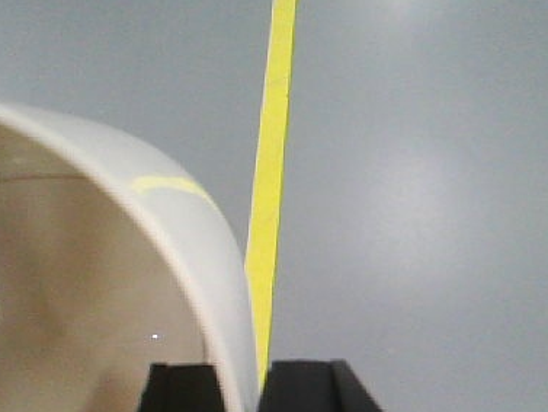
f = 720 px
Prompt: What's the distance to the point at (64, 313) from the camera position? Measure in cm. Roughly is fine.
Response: About 19 cm.

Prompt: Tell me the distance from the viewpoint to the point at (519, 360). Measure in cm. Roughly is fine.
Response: About 118 cm.

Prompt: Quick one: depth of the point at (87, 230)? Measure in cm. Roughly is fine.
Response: About 19 cm.

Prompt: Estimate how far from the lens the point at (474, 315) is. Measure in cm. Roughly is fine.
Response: About 120 cm.

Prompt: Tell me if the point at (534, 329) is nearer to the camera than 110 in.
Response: Yes.

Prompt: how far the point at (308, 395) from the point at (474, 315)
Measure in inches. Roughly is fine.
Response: About 45 in.

